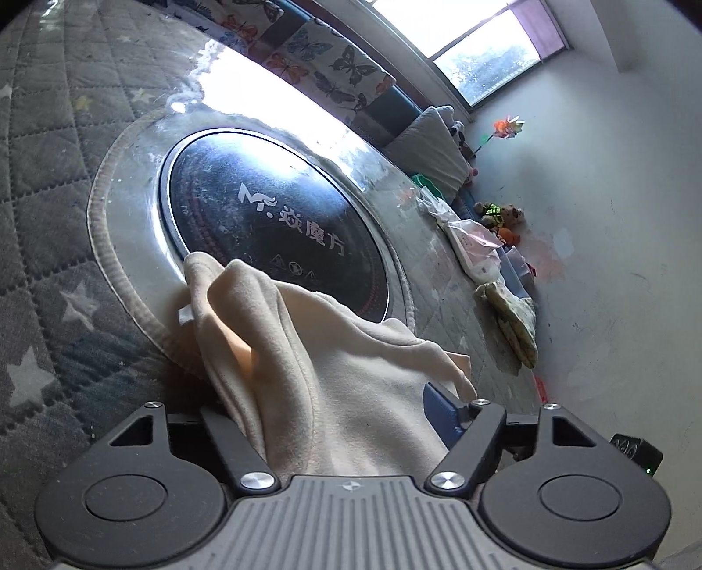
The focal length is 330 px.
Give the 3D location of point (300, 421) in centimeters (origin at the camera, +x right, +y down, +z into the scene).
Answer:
(-1.8, 3.9, 10.7)

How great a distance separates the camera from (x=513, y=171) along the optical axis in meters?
2.080

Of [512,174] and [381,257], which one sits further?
[512,174]

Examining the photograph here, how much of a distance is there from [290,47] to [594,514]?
1867mm

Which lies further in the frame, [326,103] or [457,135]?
[457,135]

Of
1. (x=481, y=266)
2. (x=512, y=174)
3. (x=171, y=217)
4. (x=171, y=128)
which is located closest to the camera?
(x=171, y=217)

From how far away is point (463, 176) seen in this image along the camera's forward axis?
2032 mm

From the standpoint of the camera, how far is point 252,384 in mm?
112

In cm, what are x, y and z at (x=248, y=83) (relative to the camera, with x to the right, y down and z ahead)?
(-13.9, -29.9, 34.3)

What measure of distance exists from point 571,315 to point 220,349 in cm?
191.6

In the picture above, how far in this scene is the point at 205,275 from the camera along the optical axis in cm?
13.8

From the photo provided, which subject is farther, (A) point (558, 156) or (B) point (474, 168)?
(B) point (474, 168)

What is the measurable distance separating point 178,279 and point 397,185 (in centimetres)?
45.8

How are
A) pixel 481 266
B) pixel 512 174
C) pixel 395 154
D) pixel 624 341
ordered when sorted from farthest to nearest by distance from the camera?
1. pixel 512 174
2. pixel 395 154
3. pixel 624 341
4. pixel 481 266

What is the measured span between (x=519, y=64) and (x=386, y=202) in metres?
3.091

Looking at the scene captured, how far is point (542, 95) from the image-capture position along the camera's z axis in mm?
1995

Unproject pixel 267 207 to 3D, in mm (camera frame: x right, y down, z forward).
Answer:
(-70, -83, 254)

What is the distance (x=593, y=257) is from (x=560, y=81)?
5.751ft

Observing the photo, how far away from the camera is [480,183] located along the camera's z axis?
228.4cm

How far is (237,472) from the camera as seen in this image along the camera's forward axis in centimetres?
6.2

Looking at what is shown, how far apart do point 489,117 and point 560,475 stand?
3.139m

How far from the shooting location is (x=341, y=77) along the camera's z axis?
1423mm

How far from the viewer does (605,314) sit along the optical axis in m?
1.387
